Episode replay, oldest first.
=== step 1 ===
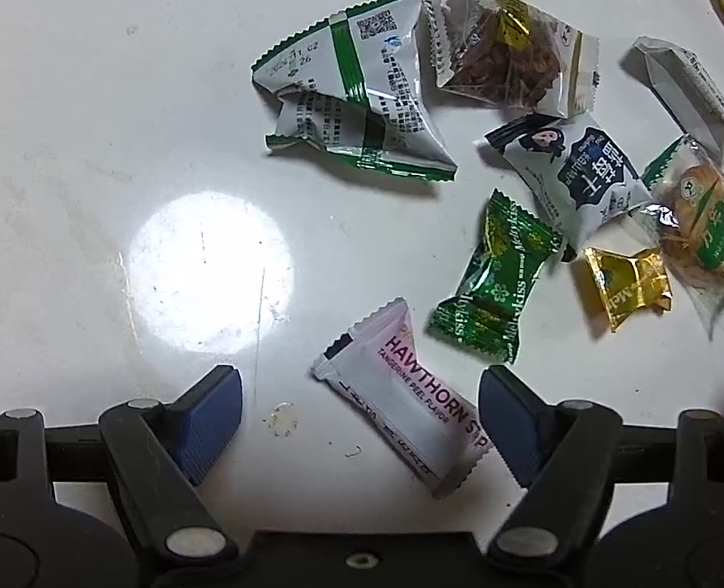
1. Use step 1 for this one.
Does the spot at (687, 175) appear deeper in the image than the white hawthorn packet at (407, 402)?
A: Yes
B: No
A
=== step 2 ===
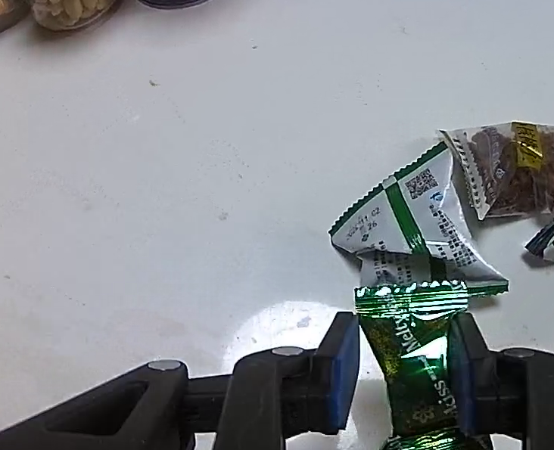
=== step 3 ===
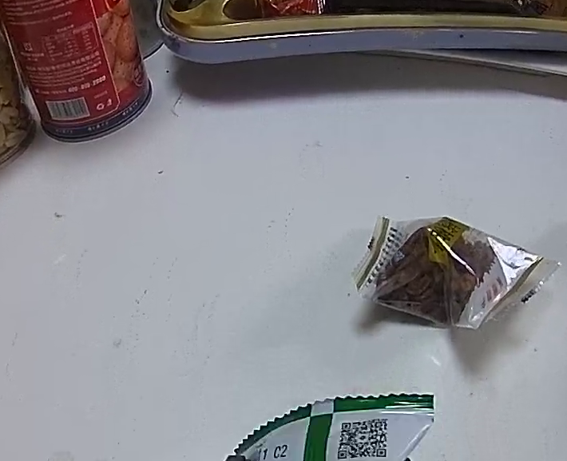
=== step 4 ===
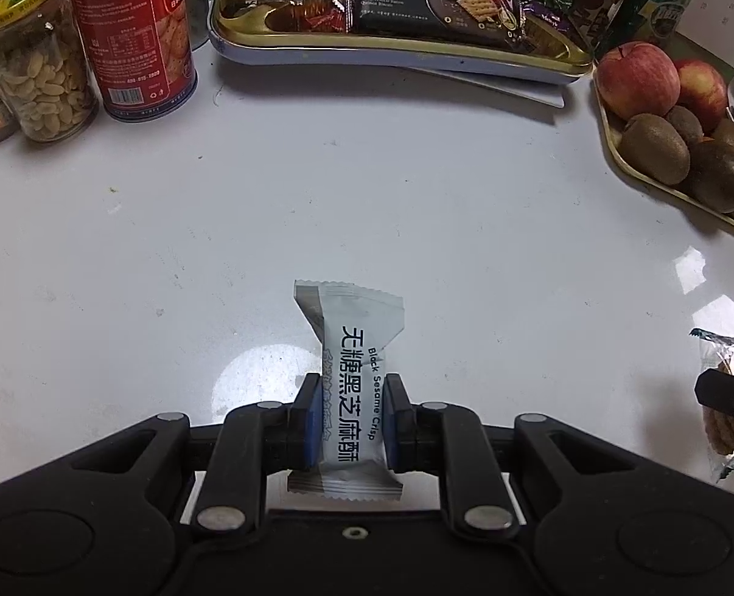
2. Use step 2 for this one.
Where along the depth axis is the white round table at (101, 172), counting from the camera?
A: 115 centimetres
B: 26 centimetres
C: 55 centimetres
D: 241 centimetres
B
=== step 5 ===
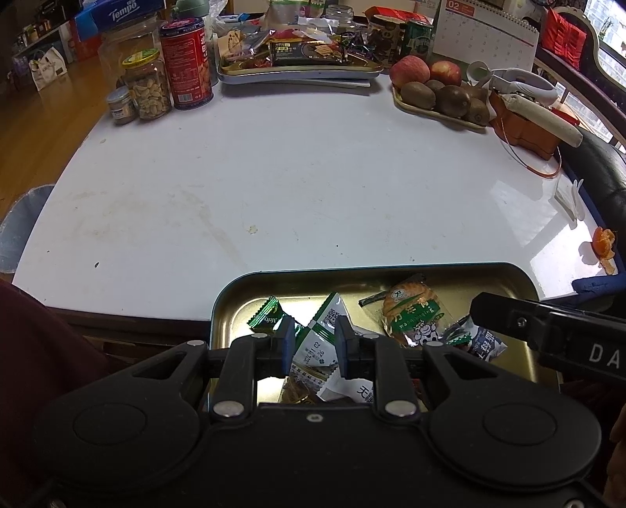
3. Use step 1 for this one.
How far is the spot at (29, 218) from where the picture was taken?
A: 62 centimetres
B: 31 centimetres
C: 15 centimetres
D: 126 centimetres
C
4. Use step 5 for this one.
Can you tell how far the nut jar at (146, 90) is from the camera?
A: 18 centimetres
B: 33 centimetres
B
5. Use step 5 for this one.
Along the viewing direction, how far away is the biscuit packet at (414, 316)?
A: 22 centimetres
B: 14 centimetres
A
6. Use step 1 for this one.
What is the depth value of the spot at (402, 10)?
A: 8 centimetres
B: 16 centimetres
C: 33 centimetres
B
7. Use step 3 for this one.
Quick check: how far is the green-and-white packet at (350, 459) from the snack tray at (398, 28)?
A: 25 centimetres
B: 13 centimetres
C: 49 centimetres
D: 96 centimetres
A
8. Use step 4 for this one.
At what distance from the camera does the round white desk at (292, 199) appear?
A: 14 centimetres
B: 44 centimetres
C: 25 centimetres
C
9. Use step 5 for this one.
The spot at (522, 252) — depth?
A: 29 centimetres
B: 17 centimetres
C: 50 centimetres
A
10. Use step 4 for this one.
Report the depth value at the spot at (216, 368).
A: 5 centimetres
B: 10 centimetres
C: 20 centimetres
C
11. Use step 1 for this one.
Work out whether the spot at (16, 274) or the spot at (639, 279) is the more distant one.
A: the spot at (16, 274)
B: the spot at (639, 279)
B
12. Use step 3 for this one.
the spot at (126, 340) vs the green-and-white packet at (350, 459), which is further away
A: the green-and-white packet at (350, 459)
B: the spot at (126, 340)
B
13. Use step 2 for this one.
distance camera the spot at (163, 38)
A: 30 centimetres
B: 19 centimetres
A
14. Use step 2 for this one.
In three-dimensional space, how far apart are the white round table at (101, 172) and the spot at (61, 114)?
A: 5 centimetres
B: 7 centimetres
A
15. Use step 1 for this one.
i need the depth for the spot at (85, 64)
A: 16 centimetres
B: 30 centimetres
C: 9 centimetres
A
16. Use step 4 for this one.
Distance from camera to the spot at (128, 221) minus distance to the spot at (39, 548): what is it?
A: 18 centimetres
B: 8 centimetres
A
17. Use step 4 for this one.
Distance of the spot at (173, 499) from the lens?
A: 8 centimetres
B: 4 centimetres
A
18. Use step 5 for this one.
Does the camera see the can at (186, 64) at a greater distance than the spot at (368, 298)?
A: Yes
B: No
A
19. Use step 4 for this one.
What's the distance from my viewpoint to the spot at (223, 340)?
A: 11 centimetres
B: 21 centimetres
B
